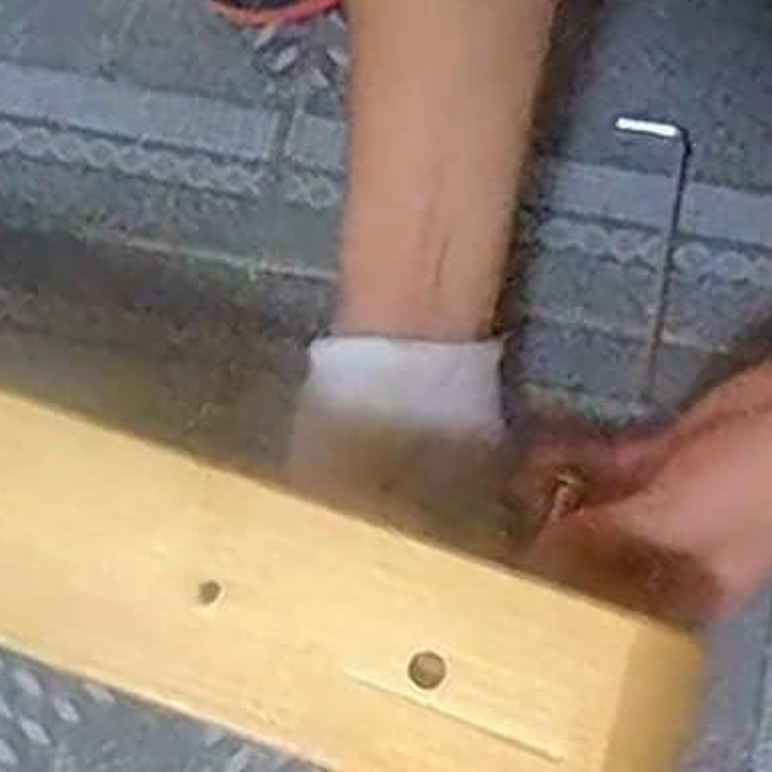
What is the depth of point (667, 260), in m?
0.52
